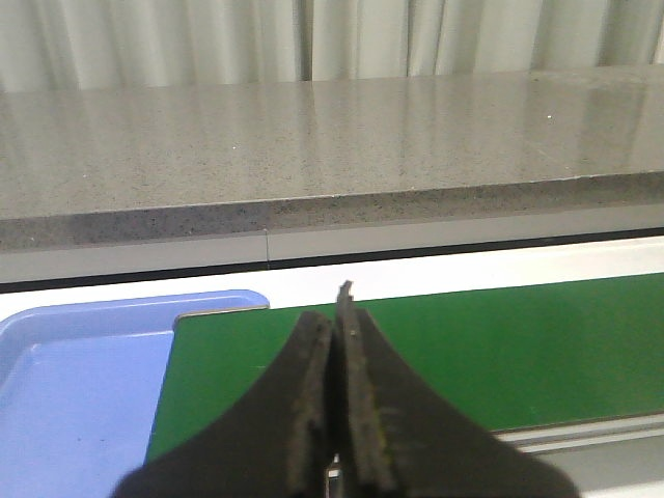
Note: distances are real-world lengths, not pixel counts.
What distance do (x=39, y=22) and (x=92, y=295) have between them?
2.484 feet

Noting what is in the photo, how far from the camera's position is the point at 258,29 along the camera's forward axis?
3.650 ft

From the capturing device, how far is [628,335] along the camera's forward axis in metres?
0.398

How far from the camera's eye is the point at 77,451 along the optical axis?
0.390 metres

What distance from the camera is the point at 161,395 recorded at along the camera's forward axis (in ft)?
1.155

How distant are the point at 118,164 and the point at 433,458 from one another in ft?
2.304

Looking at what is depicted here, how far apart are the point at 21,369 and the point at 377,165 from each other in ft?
1.489

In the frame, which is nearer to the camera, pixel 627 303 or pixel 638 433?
pixel 638 433

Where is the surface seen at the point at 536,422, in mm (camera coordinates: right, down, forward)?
(130, 125, 326)

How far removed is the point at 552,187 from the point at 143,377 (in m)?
0.500

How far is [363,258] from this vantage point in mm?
640

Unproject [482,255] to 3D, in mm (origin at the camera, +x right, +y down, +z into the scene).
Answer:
(188, 37, 640)

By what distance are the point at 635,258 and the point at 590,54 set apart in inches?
30.47

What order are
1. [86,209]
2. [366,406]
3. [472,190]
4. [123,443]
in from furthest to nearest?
[472,190]
[86,209]
[123,443]
[366,406]

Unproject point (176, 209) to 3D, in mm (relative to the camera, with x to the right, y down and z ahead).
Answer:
(-173, -19, 566)

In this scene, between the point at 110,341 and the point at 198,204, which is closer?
the point at 110,341

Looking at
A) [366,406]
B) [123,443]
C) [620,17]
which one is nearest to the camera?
[366,406]

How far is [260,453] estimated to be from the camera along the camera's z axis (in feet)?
0.207

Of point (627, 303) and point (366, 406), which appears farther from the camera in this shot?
point (627, 303)

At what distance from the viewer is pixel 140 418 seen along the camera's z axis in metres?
0.418

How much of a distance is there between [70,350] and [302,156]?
37.2cm

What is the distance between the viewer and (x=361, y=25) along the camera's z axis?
3.689 ft

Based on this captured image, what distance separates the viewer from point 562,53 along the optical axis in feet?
4.051
